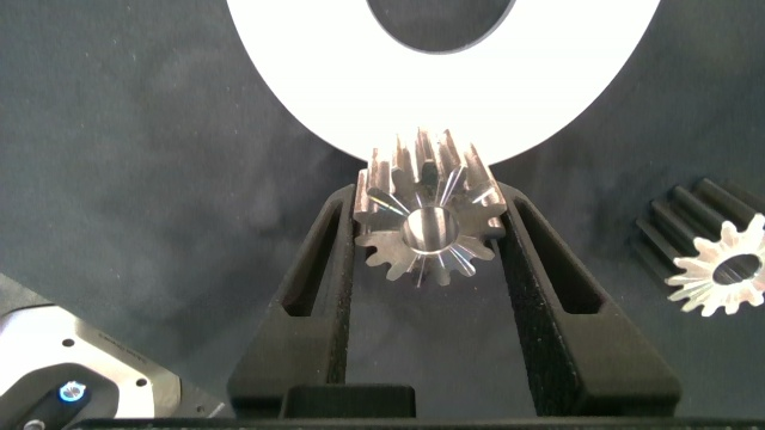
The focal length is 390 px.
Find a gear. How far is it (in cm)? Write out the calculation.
Location: (428, 208)
Edge pixels: (355, 204), (505, 211)
Apparent span = sqrt((505 - 355)^2 + (211 - 204)^2) = 150 px
Physical span ≈ 3.9 cm
Distance from the camera = focal length * physical span / apparent span = 390 * 3.9 / 150 = 10.1 cm
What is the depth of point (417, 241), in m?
0.11
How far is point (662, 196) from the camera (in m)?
0.16
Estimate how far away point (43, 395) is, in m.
0.30
